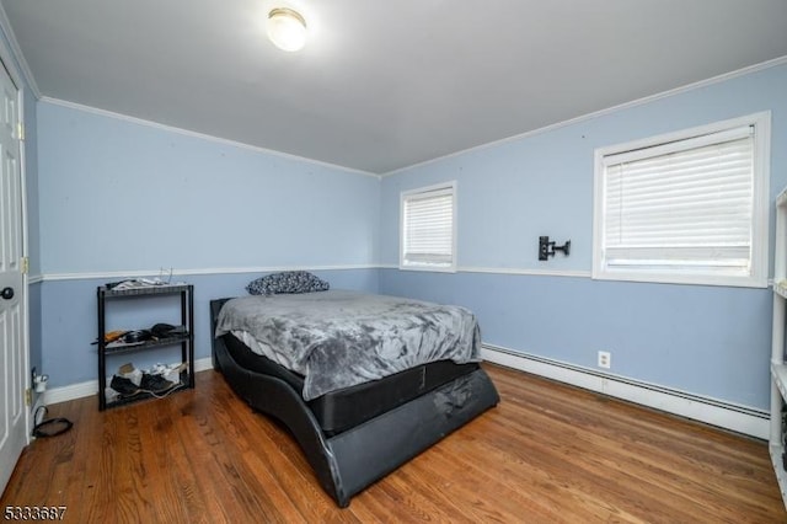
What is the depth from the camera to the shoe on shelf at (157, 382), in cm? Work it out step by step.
Edge pixels: (141, 377), (173, 387)
Physical span across the view ≈ 27.5 cm
Span in pixels = √((173 − 141)² + (387 − 377)²) = 34 px
Focal length ≈ 330 px
Depth = focal length × physical span ÷ span in pixels = 330 × 27.5 ÷ 34 = 266.9 cm
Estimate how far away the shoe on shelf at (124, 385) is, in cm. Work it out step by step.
Edge pixels: (111, 379), (137, 392)
Physical span across the view ≈ 23.0 cm
Span in pixels = √((137 − 111)² + (392 − 379)²) = 29 px
Depth = focal length × physical span ÷ span in pixels = 330 × 23.0 ÷ 29 = 261.7 cm
